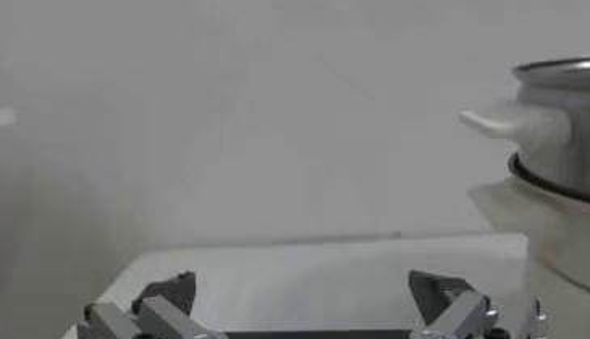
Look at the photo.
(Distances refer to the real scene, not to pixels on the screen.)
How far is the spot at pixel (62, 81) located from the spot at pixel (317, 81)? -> 33.5 centimeters
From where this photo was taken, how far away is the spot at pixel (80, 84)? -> 68.3 centimeters
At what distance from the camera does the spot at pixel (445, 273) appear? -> 57.2 centimeters
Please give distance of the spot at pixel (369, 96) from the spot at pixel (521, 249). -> 25.1 centimeters
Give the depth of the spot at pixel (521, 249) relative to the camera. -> 62.0 centimeters
